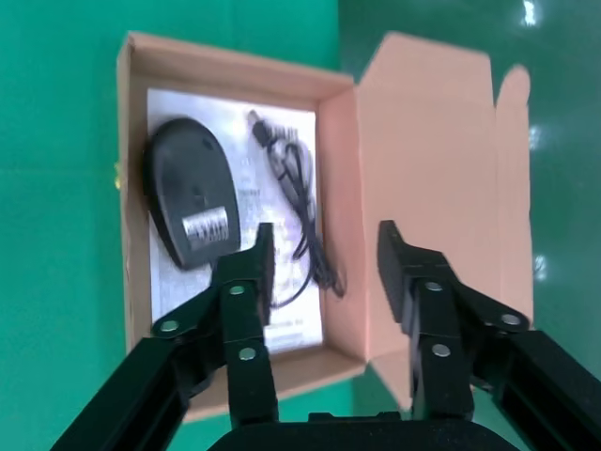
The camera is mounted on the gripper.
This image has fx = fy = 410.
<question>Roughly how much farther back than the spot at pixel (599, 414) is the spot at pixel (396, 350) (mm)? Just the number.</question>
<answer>278</answer>
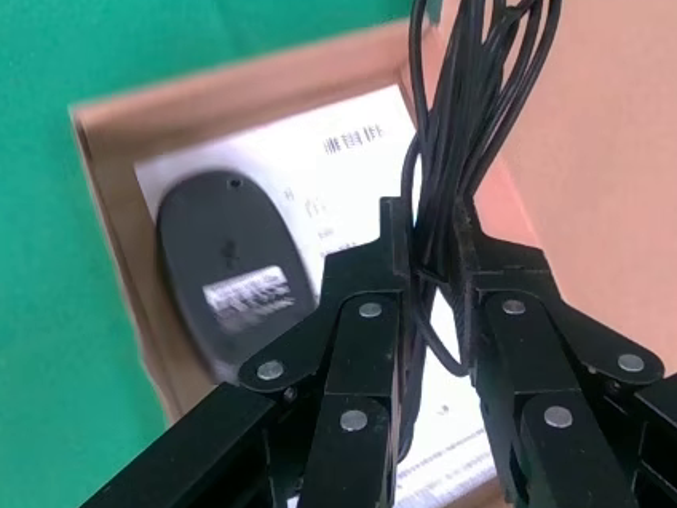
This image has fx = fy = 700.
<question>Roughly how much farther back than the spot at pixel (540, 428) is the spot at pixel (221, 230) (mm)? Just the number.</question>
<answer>249</answer>
